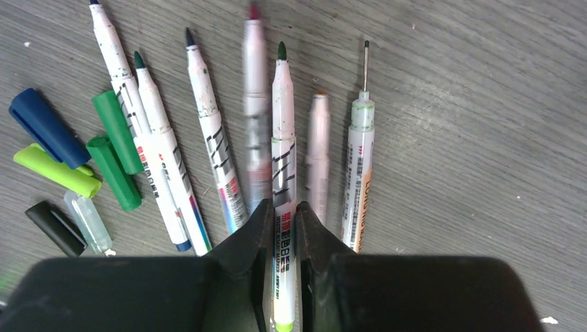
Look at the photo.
Tell me which of the pen at (282, 139) and the spot at pixel (68, 201) sits nearer to the lens.
Answer: pen at (282, 139)
Which lies at the greater depth: the spot at pixel (17, 142) or the spot at pixel (538, 177)?
Answer: spot at pixel (17, 142)
Is the spot at pixel (98, 196) nearer the camera than the spot at pixel (313, 223), or is it the reverse?
Answer: spot at pixel (313, 223)
How far is it from the spot at pixel (68, 201) over to the pen at (282, 139)? In centimetres, please. Number only.
Answer: 13.6
I need to know if the spot at pixel (127, 75) is closer than 19 centimetres to the camera. Answer yes or no.
Answer: Yes.
At what distance from the camera does the spot at pixel (116, 151) appear? In centimetres, please. Number only.
Answer: 14.7
what is distance between the spot at pixel (17, 142) and the spot at pixel (116, 151)
In centimetres, please. Number only.
Answer: 6.6
How long would a straight line from the spot at pixel (538, 177) to the spot at pixel (313, 223) be? In centimetres, please. Number only.
Answer: 11.2
